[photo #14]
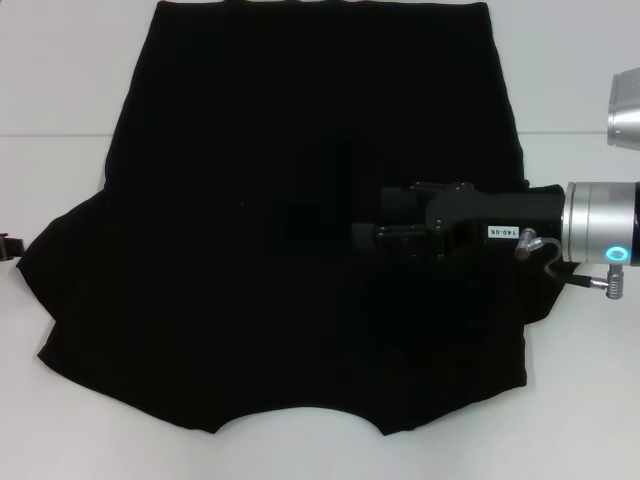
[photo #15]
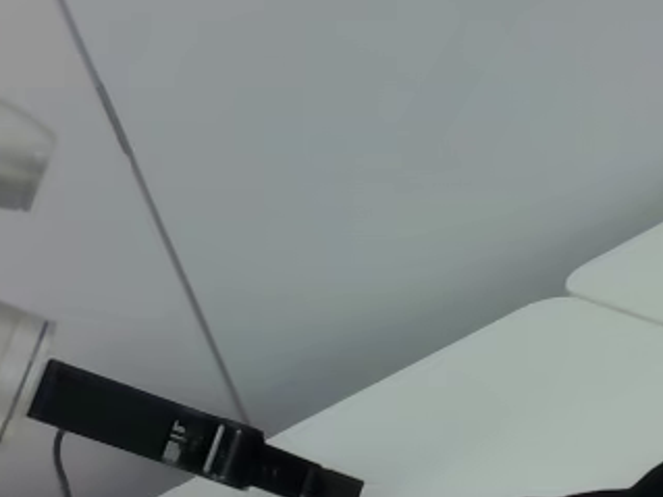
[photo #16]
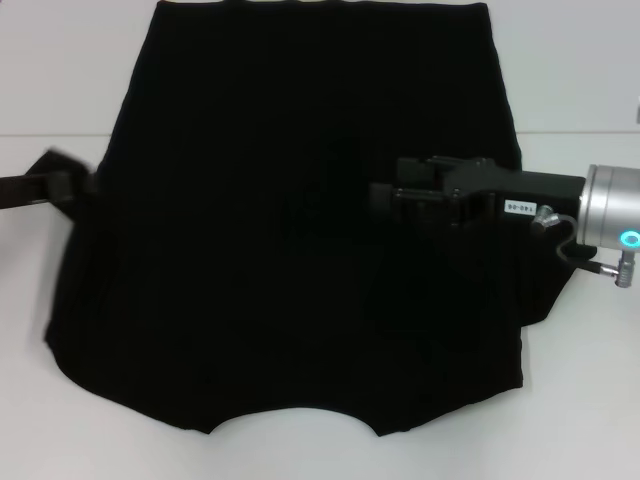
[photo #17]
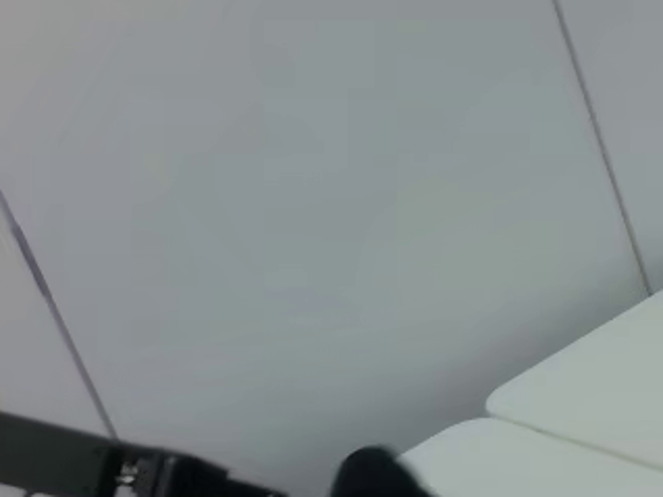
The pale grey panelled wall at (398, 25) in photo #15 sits 78.9 cm from the camera.
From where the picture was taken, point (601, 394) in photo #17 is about 75.8 cm away.
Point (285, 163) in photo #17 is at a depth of 80.8 cm.
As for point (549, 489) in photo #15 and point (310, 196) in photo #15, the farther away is point (310, 196) in photo #15.
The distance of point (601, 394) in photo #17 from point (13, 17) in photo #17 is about 41.1 cm.
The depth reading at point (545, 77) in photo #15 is 82.6 cm.
